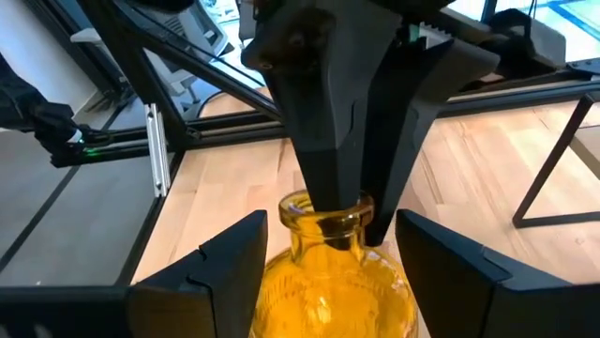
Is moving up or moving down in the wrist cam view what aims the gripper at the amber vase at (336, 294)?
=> Down
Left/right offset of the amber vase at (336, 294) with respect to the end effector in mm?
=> Left: 1 mm
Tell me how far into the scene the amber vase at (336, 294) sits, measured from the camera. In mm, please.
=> Roughly 98 mm
